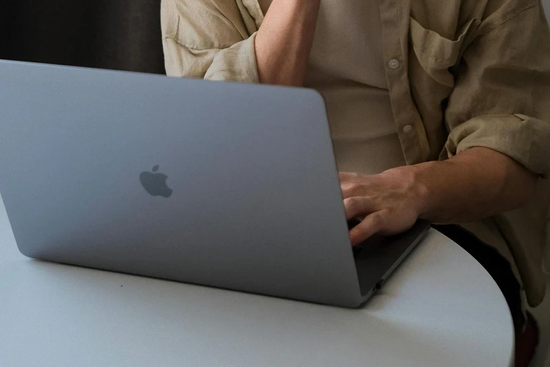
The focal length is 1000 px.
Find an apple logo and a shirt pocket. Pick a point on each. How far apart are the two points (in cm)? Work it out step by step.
Apple logo: at (155, 183), depth ~ 105.3 cm
Shirt pocket: at (440, 49), depth ~ 147.8 cm
Gap across the image ~ 42.1 cm
Depth gap = 147.8 - 105.3 = 42.5 cm
Straight-line distance = sqrt(gap across the image**2 + depth gap**2) = sqrt(42.1**2 + 42.5**2) = 59.8 cm
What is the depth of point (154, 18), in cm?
188.7
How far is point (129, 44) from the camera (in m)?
1.921
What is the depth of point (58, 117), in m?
1.059
